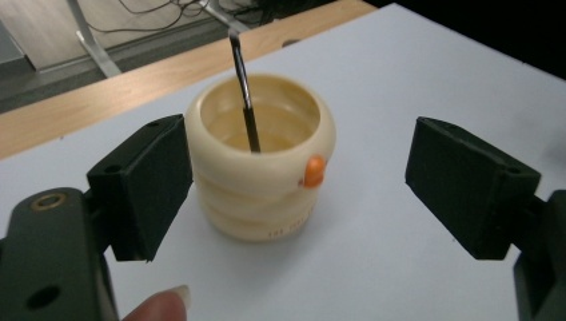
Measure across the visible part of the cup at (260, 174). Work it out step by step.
True size ≈ 12.5 cm
Edges: (260, 74), (260, 240)
Apparent size = 240 − 74 = 166 px
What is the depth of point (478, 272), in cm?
23.5
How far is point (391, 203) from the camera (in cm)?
27.0
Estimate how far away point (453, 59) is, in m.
0.446
